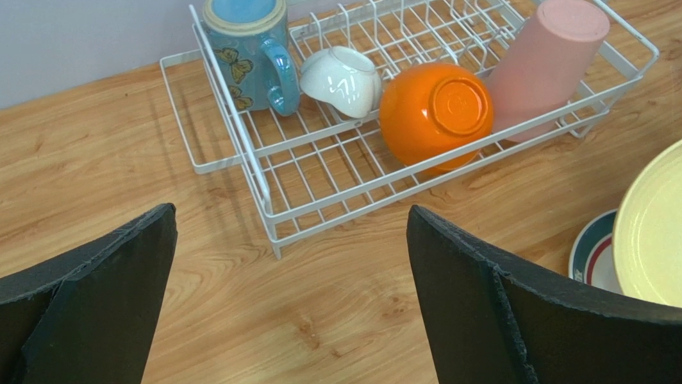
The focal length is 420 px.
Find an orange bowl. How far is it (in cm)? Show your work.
Location: (435, 113)
Endpoints: (380, 128), (484, 88)
Span in the image = sqrt((484 - 380)**2 + (128 - 88)**2) = 111 px
Actual span ~ 10.4 cm
Depth = focal length * actual span / span in the image = 420 * 10.4 / 111 = 39.4 cm
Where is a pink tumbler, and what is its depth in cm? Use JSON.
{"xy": [541, 65], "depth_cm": 37.8}
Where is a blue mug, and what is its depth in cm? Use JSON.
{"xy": [248, 47], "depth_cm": 40.4}
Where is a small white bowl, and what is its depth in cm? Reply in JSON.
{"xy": [341, 81], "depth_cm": 42.7}
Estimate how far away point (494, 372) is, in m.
0.084
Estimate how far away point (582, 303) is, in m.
0.068
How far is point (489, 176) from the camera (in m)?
0.479
